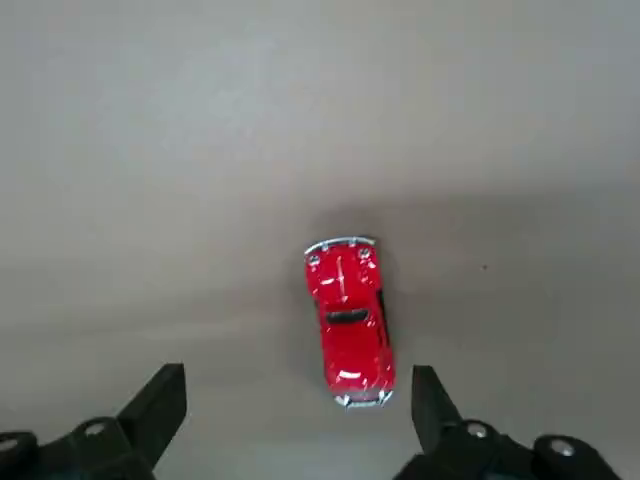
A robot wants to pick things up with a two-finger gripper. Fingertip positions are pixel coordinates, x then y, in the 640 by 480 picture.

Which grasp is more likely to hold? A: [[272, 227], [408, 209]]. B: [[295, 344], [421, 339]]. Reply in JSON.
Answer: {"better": "B", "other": "misses"}

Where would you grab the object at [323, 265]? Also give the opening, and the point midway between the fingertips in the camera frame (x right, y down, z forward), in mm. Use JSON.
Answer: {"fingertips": [[307, 326], [402, 313]], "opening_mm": 63, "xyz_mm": [22, 49, 257]}

